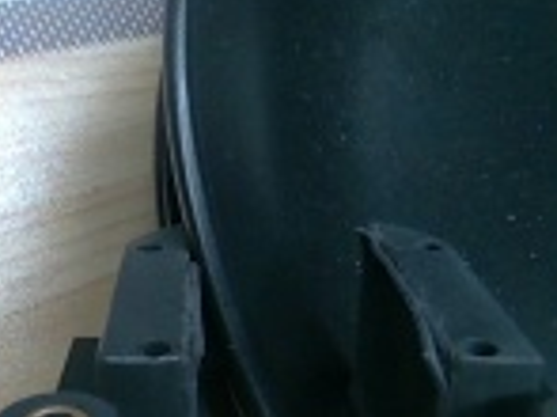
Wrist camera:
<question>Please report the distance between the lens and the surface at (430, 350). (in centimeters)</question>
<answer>Approx. 8.0 cm</answer>
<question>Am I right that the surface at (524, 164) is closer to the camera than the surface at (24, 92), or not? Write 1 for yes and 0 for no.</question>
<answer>0</answer>
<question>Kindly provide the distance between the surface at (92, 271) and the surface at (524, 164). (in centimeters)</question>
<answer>Approx. 9.2 cm</answer>
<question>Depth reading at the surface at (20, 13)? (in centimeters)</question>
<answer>Approx. 15.6 cm</answer>
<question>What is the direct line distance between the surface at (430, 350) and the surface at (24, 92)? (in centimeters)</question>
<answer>Approx. 9.9 cm</answer>
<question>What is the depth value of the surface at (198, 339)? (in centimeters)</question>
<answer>Approx. 8.6 cm</answer>
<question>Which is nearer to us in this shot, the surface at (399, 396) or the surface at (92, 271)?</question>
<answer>The surface at (399, 396)</answer>
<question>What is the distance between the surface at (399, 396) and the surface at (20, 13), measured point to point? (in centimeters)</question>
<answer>Approx. 10.9 cm</answer>
